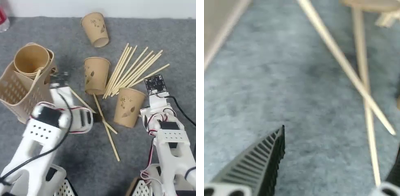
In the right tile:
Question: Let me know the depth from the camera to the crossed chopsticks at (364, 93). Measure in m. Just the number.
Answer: 0.177

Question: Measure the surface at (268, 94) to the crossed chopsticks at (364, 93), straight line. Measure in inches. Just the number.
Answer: 3.5

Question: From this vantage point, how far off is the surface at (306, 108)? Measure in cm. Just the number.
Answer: 18.0

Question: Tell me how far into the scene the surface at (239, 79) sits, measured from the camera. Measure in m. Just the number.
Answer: 0.163

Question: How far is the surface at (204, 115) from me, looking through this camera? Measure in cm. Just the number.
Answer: 17.2

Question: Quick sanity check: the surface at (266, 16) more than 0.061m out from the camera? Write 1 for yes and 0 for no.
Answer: 1

